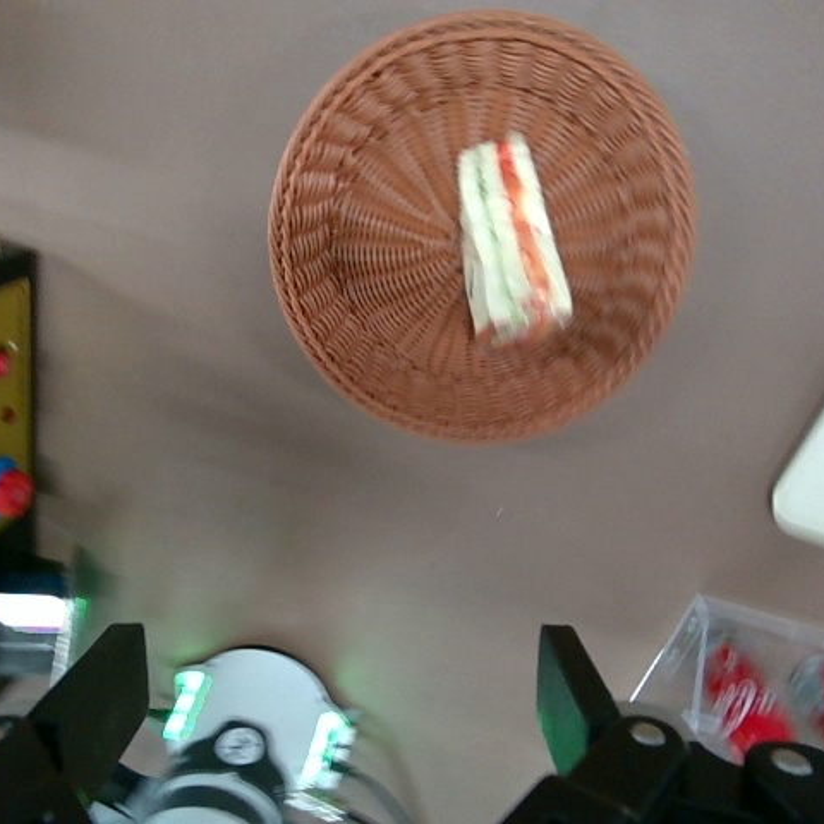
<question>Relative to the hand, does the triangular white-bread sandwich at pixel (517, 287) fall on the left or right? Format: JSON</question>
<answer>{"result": "right"}</answer>
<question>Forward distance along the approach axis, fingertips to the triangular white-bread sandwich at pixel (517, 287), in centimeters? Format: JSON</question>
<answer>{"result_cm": 26}</answer>
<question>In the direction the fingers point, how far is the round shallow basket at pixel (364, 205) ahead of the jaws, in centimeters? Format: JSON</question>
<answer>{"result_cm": 37}</answer>
